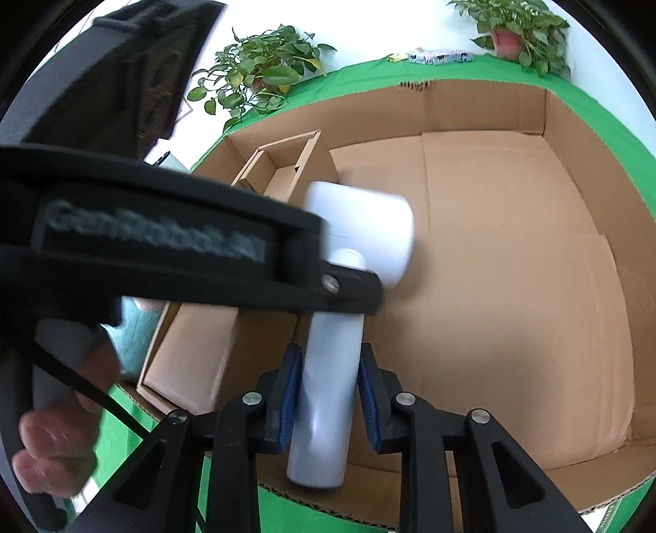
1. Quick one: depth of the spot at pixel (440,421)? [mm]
Around 70 mm.
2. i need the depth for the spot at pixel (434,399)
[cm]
Roughly 12.6 cm.
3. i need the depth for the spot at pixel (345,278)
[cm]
That's 9.5 cm.
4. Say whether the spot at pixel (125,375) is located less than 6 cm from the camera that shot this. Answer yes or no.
No.
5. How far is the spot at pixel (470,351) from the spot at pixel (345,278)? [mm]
About 97 mm apart.
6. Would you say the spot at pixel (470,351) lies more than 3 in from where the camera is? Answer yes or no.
Yes.
